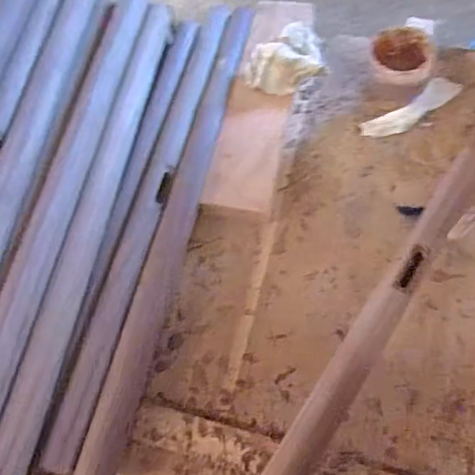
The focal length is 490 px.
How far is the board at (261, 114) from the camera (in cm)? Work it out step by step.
Edge pixels: (295, 2), (234, 211)
Physical size ≈ 30.9 cm
Apparent size = √((295 - 234)² + (211 - 2)²) = 218 px
Distance from the camera = focal length × physical size / apparent size = 490 × 30.9 / 218 = 69.5 cm
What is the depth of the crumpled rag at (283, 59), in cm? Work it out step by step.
Edge pixels: (246, 84), (318, 38)
Physical size ≈ 12.1 cm
Apparent size = √((318 - 246)² + (84 - 38)²) = 85 px
Distance from the camera = focal length × physical size / apparent size = 490 × 12.1 / 85 = 69.8 cm
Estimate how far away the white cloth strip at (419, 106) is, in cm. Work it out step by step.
Edge pixels: (368, 137), (455, 82)
Physical size ≈ 14.5 cm
Apparent size = √((455 - 368)² + (137 - 82)²) = 103 px
Distance from the camera = focal length × physical size / apparent size = 490 × 14.5 / 103 = 69.0 cm
